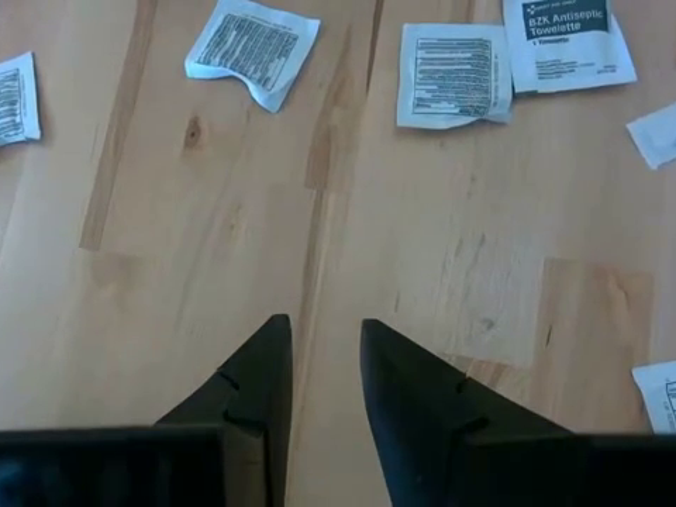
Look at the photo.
the square packet @ (455, 92) distance along gripper axis: 5.0 inches
the square packet @ (455, 92) left-right relation to gripper: Right
